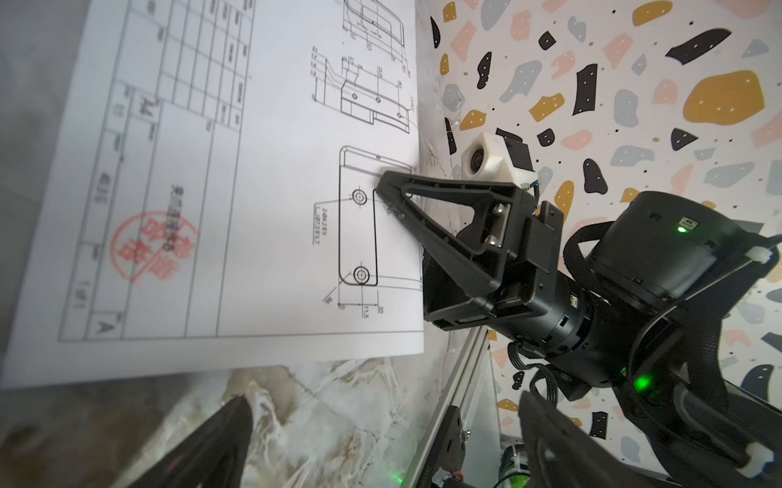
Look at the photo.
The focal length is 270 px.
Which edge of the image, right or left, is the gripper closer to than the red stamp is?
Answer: Right
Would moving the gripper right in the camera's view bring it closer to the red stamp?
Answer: No
